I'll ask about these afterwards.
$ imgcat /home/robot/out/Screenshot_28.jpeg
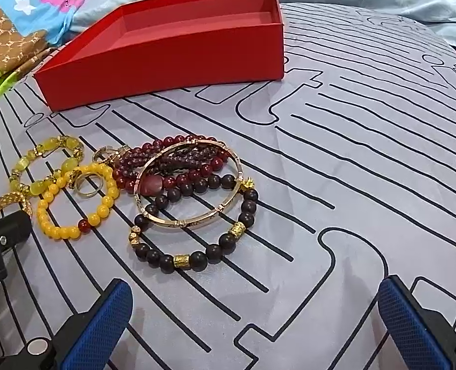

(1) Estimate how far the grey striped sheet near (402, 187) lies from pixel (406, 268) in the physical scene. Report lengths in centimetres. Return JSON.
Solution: {"estimate_cm": 5.2}
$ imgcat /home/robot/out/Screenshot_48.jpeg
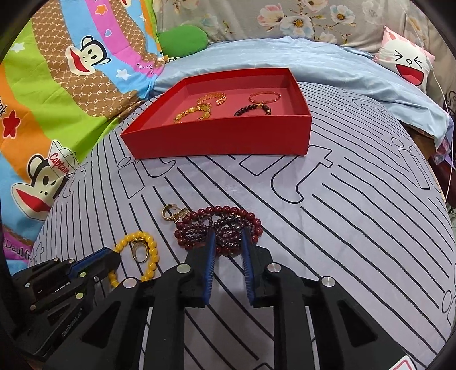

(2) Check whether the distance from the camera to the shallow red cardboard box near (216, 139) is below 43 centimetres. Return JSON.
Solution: {"estimate": true}
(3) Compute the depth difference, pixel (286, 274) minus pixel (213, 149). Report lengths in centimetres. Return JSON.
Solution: {"estimate_cm": -13.1}
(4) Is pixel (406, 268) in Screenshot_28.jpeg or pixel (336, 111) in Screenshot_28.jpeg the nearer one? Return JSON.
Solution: {"estimate": "pixel (406, 268) in Screenshot_28.jpeg"}
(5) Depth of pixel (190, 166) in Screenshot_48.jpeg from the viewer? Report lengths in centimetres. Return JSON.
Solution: {"estimate_cm": 20.7}
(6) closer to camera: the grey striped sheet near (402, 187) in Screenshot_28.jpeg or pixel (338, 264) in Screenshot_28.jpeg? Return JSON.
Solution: {"estimate": "pixel (338, 264) in Screenshot_28.jpeg"}
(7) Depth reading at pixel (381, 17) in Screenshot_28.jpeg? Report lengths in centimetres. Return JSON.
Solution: {"estimate_cm": 37.1}
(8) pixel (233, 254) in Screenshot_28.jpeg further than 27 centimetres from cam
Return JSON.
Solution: {"estimate": false}
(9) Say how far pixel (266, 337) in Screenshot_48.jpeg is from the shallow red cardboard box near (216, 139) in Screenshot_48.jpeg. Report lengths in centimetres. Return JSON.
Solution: {"estimate_cm": 19.1}
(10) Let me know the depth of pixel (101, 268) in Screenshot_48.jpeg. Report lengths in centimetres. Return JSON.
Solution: {"estimate_cm": 11.5}
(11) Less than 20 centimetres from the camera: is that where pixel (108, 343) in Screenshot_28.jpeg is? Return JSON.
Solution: {"estimate": true}
